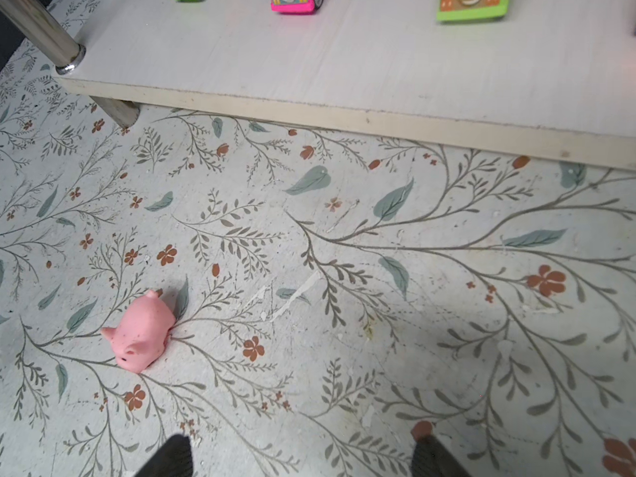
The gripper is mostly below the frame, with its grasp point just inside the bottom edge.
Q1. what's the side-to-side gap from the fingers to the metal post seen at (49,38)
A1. 19.3 cm left to line up with the metal post seen at (49,38).

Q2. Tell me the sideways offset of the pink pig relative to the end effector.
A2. 9.9 cm left, approximately.

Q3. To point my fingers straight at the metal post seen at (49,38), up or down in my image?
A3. Camera frame says up.

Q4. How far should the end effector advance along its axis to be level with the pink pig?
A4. 10.5 cm from the fingertips.

